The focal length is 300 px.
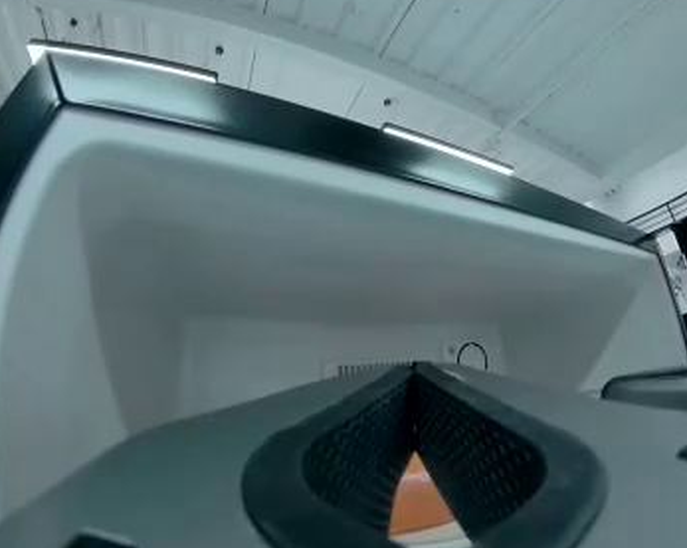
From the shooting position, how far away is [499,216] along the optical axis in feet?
0.364

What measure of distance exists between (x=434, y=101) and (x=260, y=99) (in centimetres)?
193.6

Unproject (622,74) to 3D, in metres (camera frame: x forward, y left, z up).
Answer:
(1.277, -2.019, 1.439)

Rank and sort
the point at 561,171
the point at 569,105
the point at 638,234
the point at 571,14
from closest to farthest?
the point at 638,234 → the point at 571,14 → the point at 569,105 → the point at 561,171

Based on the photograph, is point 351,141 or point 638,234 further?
point 638,234

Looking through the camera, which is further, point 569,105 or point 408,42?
point 569,105

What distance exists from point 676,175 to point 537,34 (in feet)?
22.896

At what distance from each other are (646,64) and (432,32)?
1.723 meters

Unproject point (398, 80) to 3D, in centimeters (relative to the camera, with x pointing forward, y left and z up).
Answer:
(150.3, -29.1, 113.9)

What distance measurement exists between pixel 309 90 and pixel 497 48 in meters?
1.280

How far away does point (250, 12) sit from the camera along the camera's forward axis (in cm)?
124.8

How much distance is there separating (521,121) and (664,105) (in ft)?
4.840

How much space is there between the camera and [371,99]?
6.077 ft

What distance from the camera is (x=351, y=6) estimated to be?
4.030ft

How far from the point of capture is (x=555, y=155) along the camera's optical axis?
2018 mm

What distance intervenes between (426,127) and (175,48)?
1852 mm

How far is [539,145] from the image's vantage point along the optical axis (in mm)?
1942

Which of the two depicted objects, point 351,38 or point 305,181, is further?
point 351,38

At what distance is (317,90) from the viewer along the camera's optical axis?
180.4 centimetres

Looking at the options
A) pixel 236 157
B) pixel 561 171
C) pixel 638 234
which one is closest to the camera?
pixel 236 157

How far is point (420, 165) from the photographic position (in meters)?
0.099

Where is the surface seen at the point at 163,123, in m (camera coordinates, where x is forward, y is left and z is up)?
(0.073, 0.051, 0.039)

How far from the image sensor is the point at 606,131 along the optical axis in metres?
1.860
